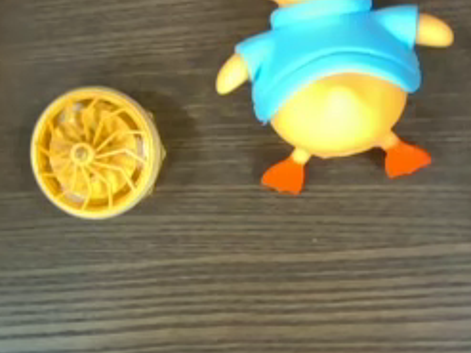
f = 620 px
If this photo were flipped vertically, which side of the duck would the yellow toy wheel appear on, left or right? -> left
After trading the spots of the yellow toy wheel and the duck, which way would the duck have moved in the picture, right or left? -> left
